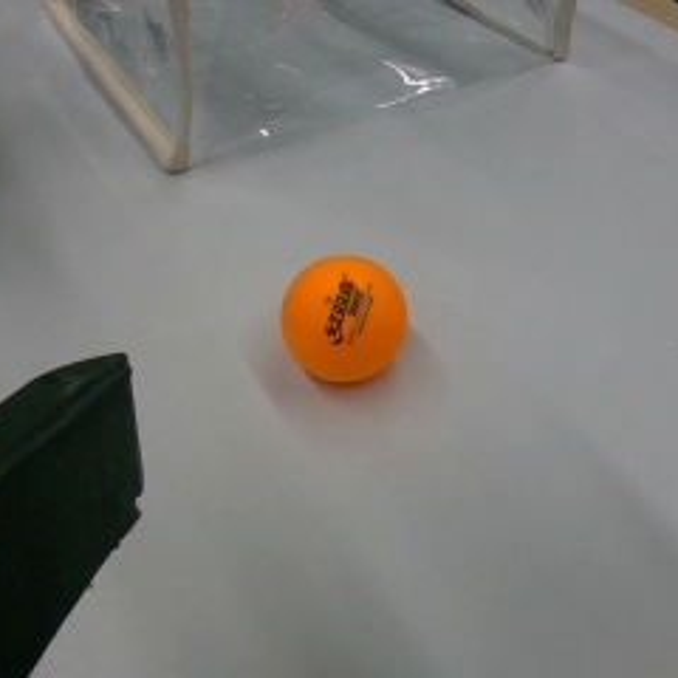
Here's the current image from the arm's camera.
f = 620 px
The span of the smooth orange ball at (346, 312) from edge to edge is 3.8 centimeters.
